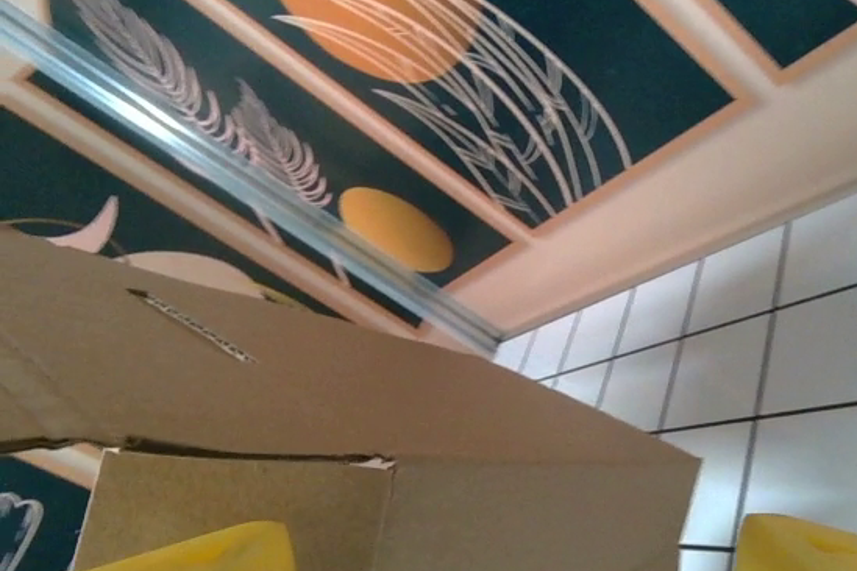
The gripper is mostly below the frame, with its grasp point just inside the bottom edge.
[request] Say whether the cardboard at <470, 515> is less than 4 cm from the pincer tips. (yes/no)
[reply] No.
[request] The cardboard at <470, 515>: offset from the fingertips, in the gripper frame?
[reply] 0.9 cm to the left; 3.4 cm down; 4.2 cm forward.
